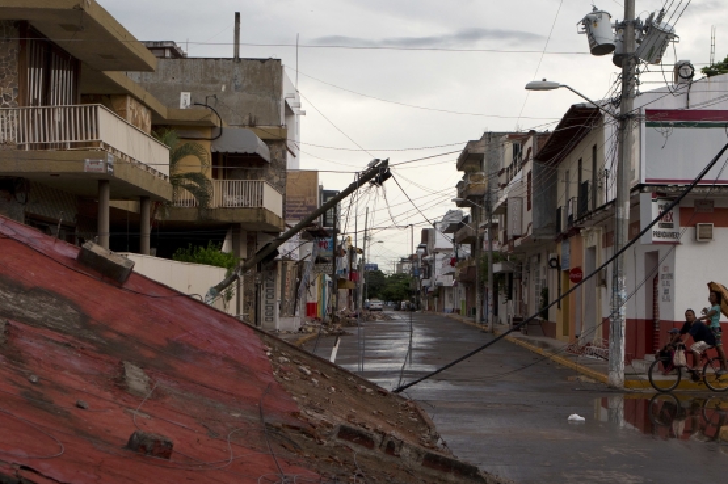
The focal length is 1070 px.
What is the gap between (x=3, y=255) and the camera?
27.6ft

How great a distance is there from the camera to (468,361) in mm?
28213

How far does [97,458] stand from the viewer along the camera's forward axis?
16.2 ft

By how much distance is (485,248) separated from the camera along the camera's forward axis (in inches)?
2840

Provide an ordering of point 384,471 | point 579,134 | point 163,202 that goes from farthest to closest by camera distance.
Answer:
point 579,134, point 163,202, point 384,471

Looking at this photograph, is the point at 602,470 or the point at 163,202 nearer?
the point at 602,470

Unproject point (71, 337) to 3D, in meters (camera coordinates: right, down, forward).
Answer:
(-1.97, 0.65, 7.20)

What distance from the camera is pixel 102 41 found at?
70.0 ft

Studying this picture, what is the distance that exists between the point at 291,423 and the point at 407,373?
15.0 m

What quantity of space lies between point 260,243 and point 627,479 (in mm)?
29296

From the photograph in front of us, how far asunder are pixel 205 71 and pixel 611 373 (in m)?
27.5

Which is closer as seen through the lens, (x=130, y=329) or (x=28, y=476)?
(x=28, y=476)

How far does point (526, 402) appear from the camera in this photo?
18190 millimetres

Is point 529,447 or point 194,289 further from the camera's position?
point 194,289

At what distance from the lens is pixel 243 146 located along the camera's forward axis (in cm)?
3565

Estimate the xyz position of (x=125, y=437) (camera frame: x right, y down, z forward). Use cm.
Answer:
(-124, 102, 554)

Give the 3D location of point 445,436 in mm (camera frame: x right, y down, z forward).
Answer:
(1033, 2466, 13521)

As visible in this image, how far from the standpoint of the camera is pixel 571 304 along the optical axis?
127ft

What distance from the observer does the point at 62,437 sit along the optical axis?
5090 mm

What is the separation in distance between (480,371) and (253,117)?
72.6 ft

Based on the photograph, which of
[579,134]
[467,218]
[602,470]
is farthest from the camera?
[467,218]

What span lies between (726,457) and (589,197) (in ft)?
73.9

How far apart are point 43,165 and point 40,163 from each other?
9 centimetres
